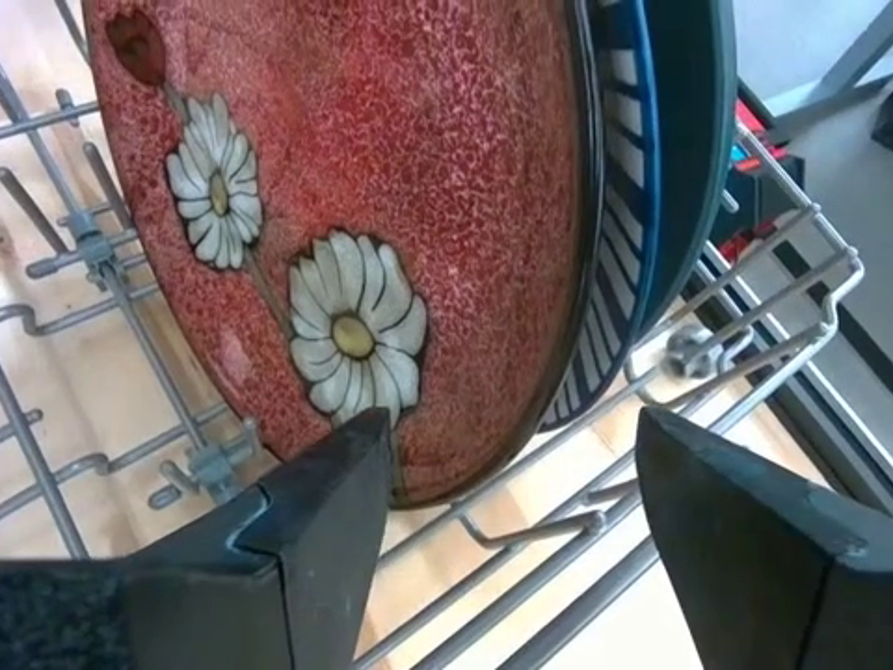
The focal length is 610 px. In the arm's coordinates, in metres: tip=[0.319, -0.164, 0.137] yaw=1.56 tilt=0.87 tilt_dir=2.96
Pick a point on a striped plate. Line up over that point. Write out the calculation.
Striped plate: at (614, 278)
Spot straight below the gripper: (487, 489)
Gap right in the image ~ 0.012 m
Gap up in the image ~ 0.026 m
Image right, in the arm's axes = (cos(yaw), sin(yaw)) = (cos(1.56), sin(1.56)) = (0.011, 1.000)
Image up, in the arm's axes = (-sin(yaw), cos(yaw)) = (-1.000, 0.011)
Move = gap right * image right + gap up * image up = 0.012 * (0.011, 1.000) + 0.026 * (-1.000, 0.011) = (-0.026, 0.012) m
Target = tip + move = (0.319, -0.164) + (-0.026, 0.012) = (0.293, -0.152) m
Distance to move = sqrt((-0.026)**2 + 0.012**2) = 0.029 m
Lined up before moving (within 0.02 m)? 0.029 >= 0.02, so no
